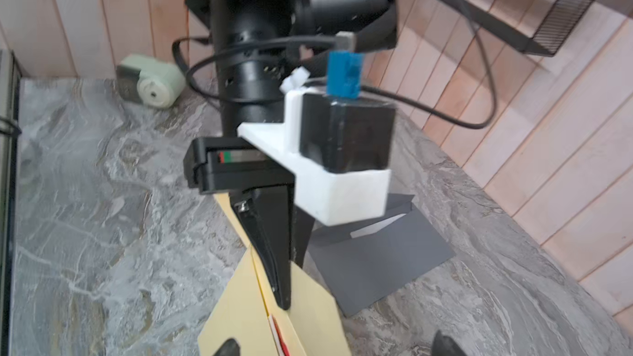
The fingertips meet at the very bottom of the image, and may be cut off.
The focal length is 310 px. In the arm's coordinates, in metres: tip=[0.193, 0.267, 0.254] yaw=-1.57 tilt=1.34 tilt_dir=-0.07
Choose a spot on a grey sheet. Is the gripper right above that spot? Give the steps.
Grey sheet: pixel (384, 262)
Going straight down, the gripper lands: below the image
Gap right in the image: about 0.128 m
Gap up in the image: about 0.225 m
Image right, in the arm's axes = (cos(yaw), sin(yaw)) = (cos(-1.57), sin(-1.57)) = (0.001, -1.000)
Image up, in the arm's axes = (-sin(yaw), cos(yaw)) = (1.000, 0.001)
Move = gap right * image right + gap up * image up = 0.128 * (0.001, -1.000) + 0.225 * (1.000, 0.001) = (0.225, -0.128) m
New position = tip + move = (0.193, 0.267) + (0.225, -0.128) = (0.418, 0.139) m
Distance to move = sqrt(0.225^2 + (-0.128)^2) = 0.259 m
Lined up (within 0.02 m)? 0.259 >= 0.02, so no
